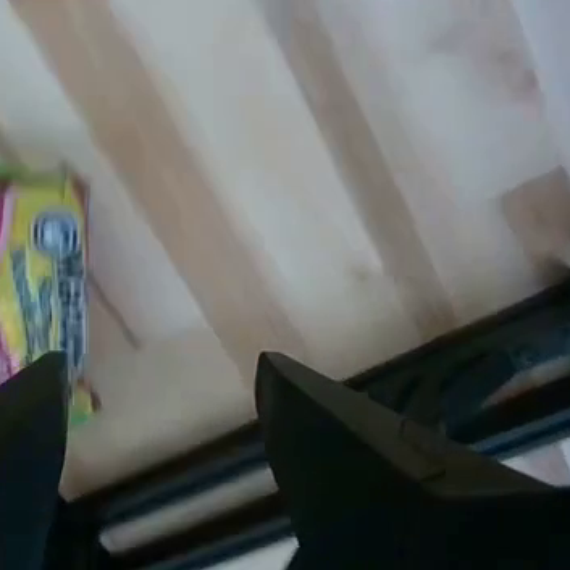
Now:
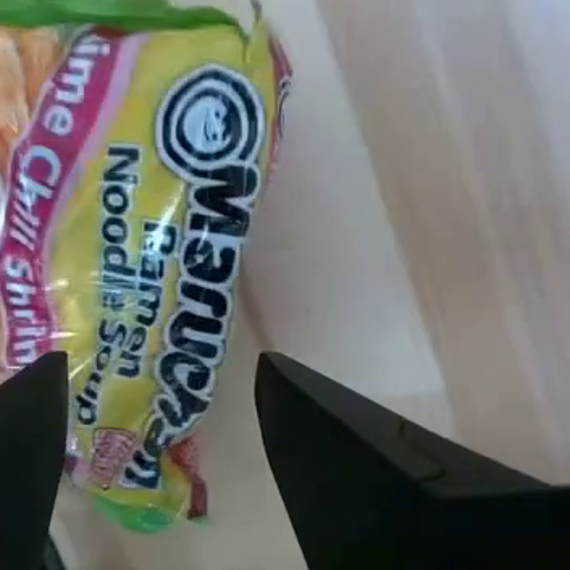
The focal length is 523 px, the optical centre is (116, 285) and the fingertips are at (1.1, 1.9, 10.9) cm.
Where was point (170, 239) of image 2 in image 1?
[50, 284]
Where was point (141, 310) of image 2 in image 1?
[44, 319]
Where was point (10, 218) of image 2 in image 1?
out of view
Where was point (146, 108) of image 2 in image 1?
[24, 226]
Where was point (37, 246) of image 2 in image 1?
out of view
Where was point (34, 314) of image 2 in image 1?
out of view
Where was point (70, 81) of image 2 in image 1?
out of view
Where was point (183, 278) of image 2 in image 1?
[60, 300]
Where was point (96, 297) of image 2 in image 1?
[20, 319]
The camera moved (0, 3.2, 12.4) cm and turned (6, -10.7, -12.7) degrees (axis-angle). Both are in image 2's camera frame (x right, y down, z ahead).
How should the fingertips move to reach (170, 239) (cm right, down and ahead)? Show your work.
In image 1: (50, 284)
Lens distortion: small
Corrected for the turn = (50, 284) rotated by (-6, 10.7, 12.7) degrees = (143, 335)
Disparity in y = 335 - 239 = 96 px
Pixels from centre = 335 - 285 = 50 px
Depth = (focal length * move down - pixels from centre * move ahead) / disparity = (523 * 3.2 - 50 * 12.4) / 96 = (1673.6 - 620) / 96 = 1053.6 / 96 = 11.0 cm
Right of the camera = (x - centre x) * depth / focal length = (170 - 116) * 11.0 / 523 = 1.1 cm
Down from the camera = (y - centre y) * depth / focal length = (239 - 285) * 11.0 / 523 = -1.0 cm
Offset = (right, down, depth) - fingertips = (1.1, -1.0, 11.0) - (1.1, 1.9, 10.9) = (0.0, -2.9, 0.1) cm
Between the fingers? no
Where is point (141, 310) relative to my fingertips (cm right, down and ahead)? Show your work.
In image 1: (44, 319)
Lens distortion: small
Corrected for the turn = (44, 319) rotated by (-6, 10.7, 12.7) degrees = (129, 368)
Disparity in y = 368 - 310 = 58 px
Pixels from centre = 368 - 285 = 83 px
Depth = (focal length * move down - pixels from centre * move ahead) / disparity = (523 * 3.2 - 83 * 12.4) / 58 = (1673.6 - 1029.2) / 58 = 644.4 / 58 = 11.1 cm
Right of the camera = (x - centre x) * depth / focal length = (141 - 116) * 11.1 / 523 = 0.5 cm
Down from the camera = (y - centre y) * depth / focal length = (310 - 285) * 11.1 / 523 = 0.5 cm
Offset = (right, down, depth) - fingertips = (0.5, 0.5, 11.1) - (1.1, 1.9, 10.9) = (-0.6, -1.4, 0.2) cm
Between the fingers? maybe
